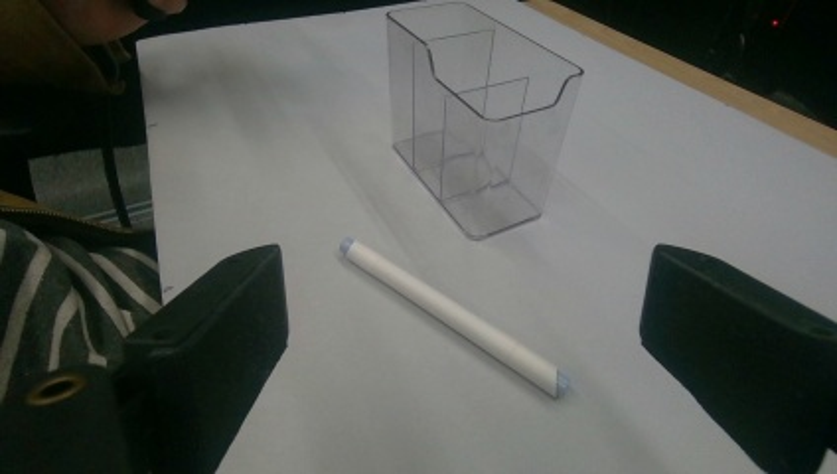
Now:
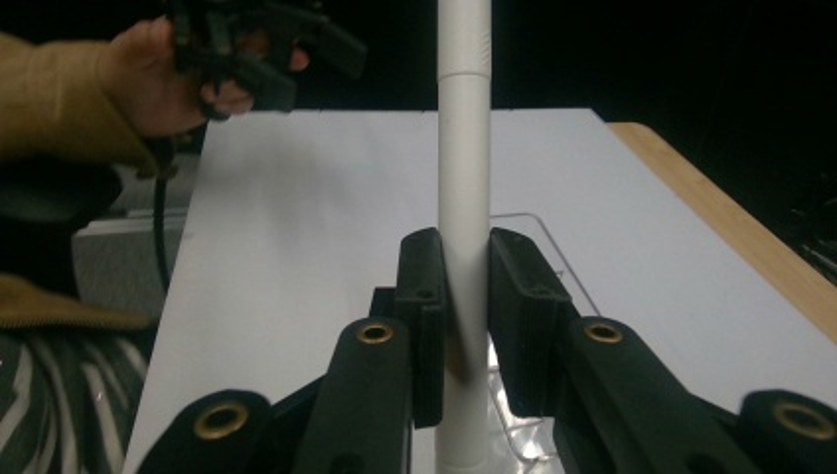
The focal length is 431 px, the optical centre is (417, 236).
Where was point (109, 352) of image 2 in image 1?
[108, 254]
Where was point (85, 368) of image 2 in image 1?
[90, 256]
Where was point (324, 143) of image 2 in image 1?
[261, 49]
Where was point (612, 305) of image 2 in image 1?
hidden
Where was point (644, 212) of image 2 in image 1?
[562, 49]
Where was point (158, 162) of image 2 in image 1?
[104, 74]
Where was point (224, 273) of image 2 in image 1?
[200, 146]
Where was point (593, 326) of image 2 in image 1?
on the gripper
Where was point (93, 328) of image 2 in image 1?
[85, 235]
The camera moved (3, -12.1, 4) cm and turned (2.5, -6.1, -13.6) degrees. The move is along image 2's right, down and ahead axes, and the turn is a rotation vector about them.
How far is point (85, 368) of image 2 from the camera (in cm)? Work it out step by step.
Same point in image 1: (90, 256)
Lens distortion: small
Without the rotation = (90, 256) rotated by (-2.5, 6.1, 13.6) degrees = (159, 206)
Parallax in y = 206 - 368 = -162 px
Pixels from centre = 206 - 236 = -30 px
Depth = (focal length · move down - pixels from centre · move ahead) / parallax = (431 · (-12.1) - (-30) · 4) / (-162) = (-5215.1 - (-120)) / (-162) = -5095.1 / (-162) = 31.5 cm
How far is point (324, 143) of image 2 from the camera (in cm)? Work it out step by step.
Same point in image 1: (261, 49)
Lens distortion: small
Without the rotation = (261, 49) rotated by (-2.5, 6.1, 13.6) degrees = (357, 51)
Parallax in y = 51 - 143 = -92 px
Pixels from centre = 51 - 236 = -185 px
Depth = (focal length · move down - pixels from centre · move ahead) / parallax = (431 · (-12.1) - (-185) · 4) / (-92) = (-5215.1 - (-740)) / (-92) = -4475.1 / (-92) = 48.6 cm
